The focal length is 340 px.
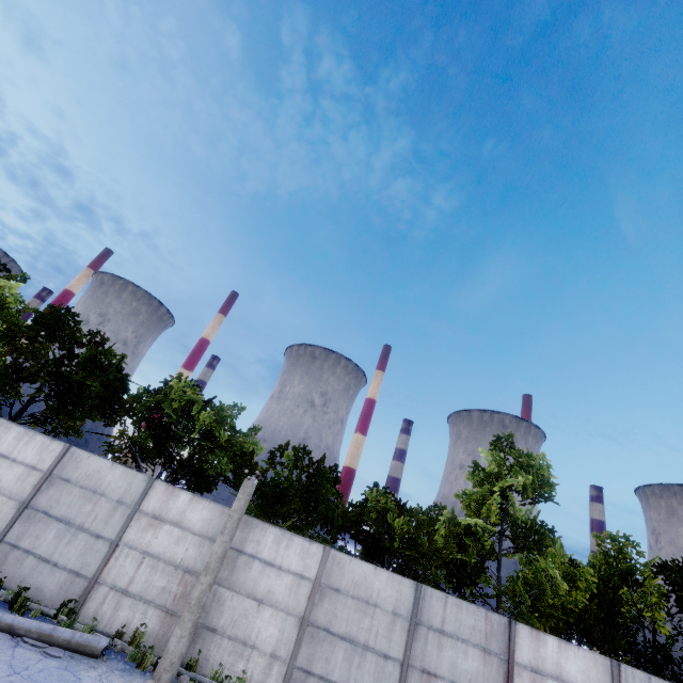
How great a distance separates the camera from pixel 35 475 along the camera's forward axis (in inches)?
415

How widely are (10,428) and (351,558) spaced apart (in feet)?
38.5

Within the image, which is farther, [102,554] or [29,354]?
[29,354]

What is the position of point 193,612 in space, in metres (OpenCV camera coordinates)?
(-3.66, 6.69, 8.45)

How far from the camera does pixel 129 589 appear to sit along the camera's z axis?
9.45 m

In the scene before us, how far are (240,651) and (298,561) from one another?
243 cm

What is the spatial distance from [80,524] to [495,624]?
12525 millimetres

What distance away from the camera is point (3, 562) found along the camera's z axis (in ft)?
31.1

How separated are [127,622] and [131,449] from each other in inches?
386

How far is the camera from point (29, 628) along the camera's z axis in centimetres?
750

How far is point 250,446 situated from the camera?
60.8ft

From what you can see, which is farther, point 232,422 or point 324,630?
point 232,422

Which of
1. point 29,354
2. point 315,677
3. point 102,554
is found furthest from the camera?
point 29,354

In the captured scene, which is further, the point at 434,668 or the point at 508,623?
the point at 508,623

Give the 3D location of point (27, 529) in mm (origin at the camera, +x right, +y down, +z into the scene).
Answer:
(-9095, 5451, 9883)

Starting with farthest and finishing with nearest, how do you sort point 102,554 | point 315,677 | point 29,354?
point 29,354, point 102,554, point 315,677

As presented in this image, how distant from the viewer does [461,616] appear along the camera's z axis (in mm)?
9977

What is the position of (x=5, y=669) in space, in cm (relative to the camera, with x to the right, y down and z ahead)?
(-629, 615, 640)

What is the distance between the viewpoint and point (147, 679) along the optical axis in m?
7.73

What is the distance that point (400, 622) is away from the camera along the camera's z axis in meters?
9.64

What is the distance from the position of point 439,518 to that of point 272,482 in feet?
22.8

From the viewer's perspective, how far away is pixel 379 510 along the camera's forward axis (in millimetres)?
14672

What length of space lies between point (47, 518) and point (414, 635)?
11.2m
